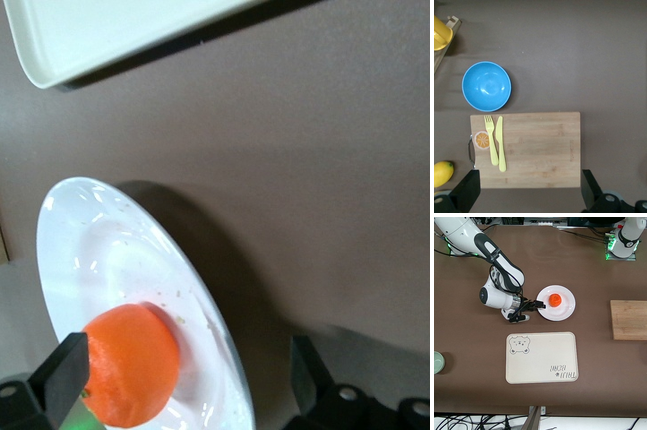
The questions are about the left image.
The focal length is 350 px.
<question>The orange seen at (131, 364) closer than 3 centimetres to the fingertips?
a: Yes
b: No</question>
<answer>b: No</answer>
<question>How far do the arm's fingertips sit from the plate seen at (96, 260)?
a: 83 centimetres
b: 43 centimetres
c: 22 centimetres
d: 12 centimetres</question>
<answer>d: 12 centimetres</answer>
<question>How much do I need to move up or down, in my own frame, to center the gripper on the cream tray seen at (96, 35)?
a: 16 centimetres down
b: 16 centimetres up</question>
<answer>b: 16 centimetres up</answer>
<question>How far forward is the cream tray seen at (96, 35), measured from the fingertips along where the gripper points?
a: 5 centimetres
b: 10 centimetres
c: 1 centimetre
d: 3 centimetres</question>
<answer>a: 5 centimetres</answer>
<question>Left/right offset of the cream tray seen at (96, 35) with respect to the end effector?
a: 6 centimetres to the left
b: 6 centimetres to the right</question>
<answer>a: 6 centimetres to the left</answer>
